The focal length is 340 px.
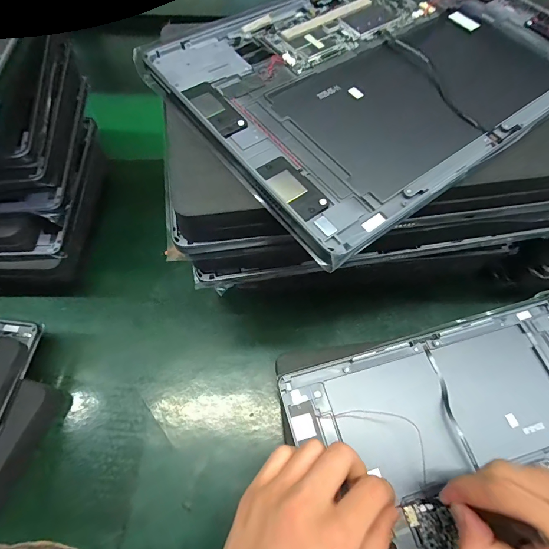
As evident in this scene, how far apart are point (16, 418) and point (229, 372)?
0.548 ft

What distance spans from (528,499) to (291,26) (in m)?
0.306

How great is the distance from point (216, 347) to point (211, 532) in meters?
0.141

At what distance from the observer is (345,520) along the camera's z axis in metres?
0.177

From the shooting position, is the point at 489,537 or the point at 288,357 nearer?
the point at 489,537

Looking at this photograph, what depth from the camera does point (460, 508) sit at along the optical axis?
194 millimetres

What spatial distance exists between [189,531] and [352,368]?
0.172 metres

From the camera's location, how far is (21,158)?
0.234 metres

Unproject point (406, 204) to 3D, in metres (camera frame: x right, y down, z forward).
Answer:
(0.063, -0.033, 0.164)

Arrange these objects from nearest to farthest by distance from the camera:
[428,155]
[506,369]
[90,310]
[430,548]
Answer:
[428,155], [430,548], [506,369], [90,310]

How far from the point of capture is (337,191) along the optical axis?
16.6 cm

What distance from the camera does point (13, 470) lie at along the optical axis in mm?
257

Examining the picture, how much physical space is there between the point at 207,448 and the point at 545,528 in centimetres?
21.6

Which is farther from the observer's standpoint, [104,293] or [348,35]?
[104,293]

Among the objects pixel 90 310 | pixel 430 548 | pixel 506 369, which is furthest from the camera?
pixel 90 310

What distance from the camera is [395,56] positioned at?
0.218 m

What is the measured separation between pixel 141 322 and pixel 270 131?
219 millimetres

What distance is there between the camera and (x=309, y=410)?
0.255m

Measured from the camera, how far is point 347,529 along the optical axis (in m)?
0.174

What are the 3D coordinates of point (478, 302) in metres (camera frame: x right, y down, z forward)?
(0.192, 0.027, 0.318)

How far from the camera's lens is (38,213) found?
0.271 metres

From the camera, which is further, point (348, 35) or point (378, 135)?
point (348, 35)

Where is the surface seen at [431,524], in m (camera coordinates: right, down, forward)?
(0.107, 0.171, 0.221)
